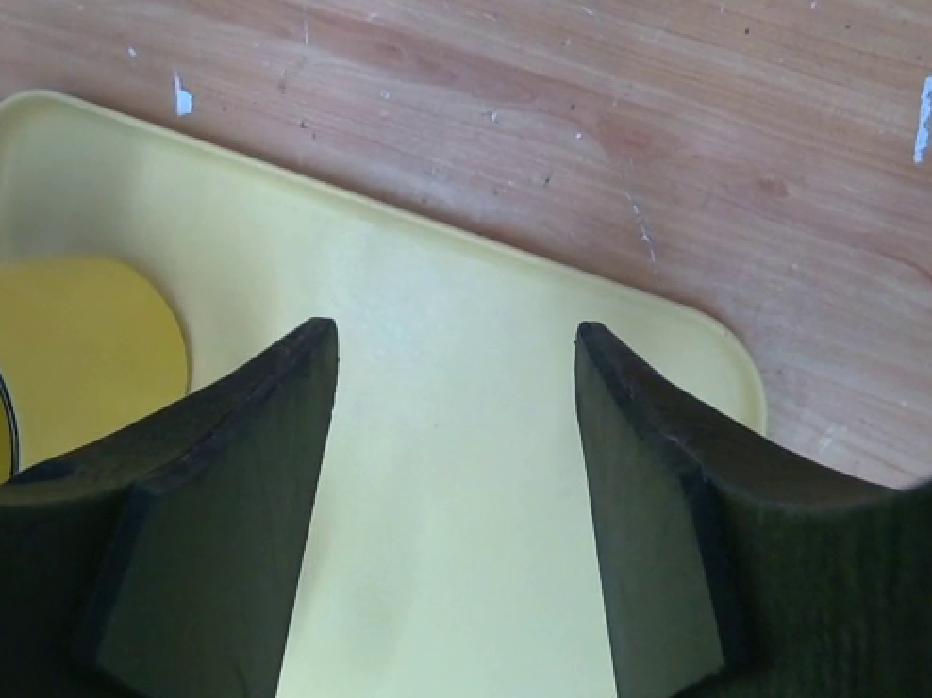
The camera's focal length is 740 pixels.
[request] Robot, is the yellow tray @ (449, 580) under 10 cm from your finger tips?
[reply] No.
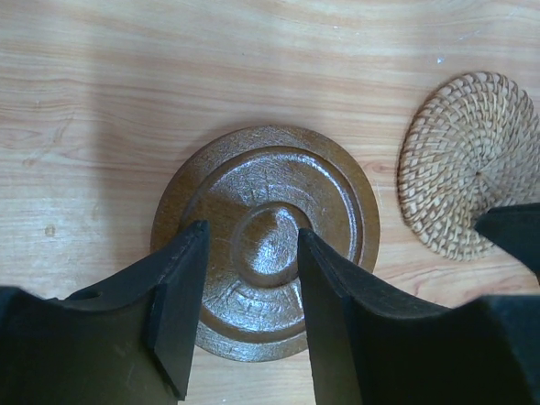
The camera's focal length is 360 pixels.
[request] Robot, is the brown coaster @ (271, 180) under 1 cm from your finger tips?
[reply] No.
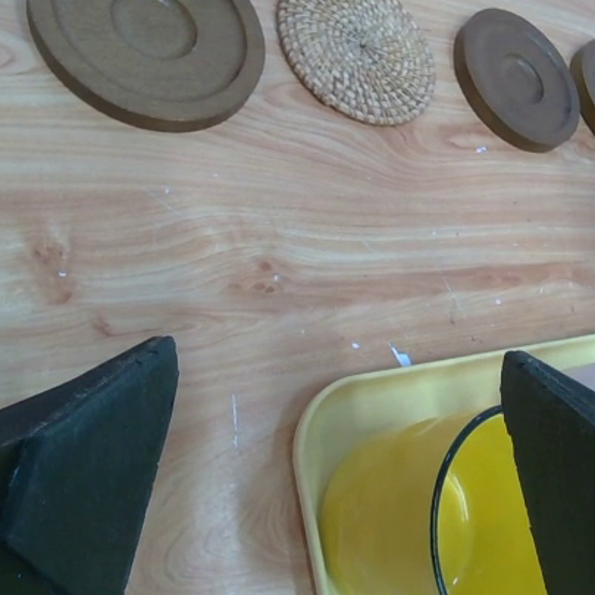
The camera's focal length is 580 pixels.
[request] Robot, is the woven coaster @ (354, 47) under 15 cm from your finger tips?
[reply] No.
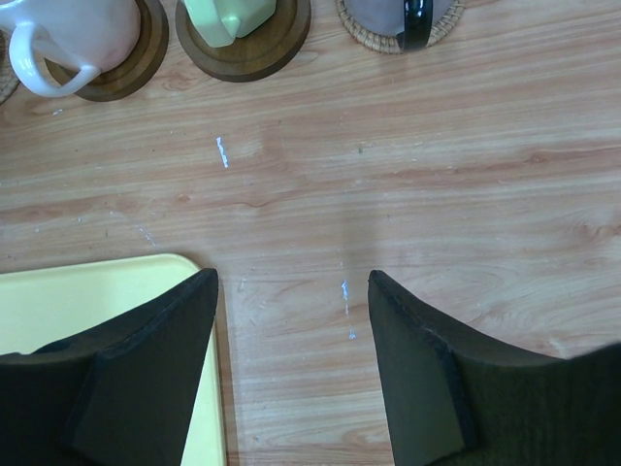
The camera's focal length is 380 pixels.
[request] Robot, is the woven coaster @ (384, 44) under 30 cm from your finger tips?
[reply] Yes.
